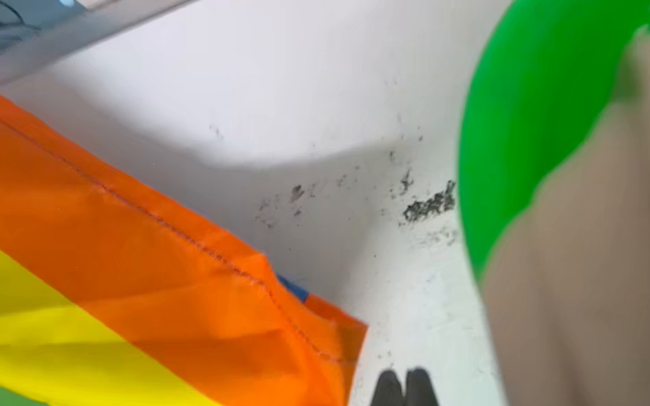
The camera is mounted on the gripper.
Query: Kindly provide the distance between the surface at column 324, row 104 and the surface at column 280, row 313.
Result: 3.6 inches
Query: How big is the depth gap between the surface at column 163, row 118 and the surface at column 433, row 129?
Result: 2.2 inches
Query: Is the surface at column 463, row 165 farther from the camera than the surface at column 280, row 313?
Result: No
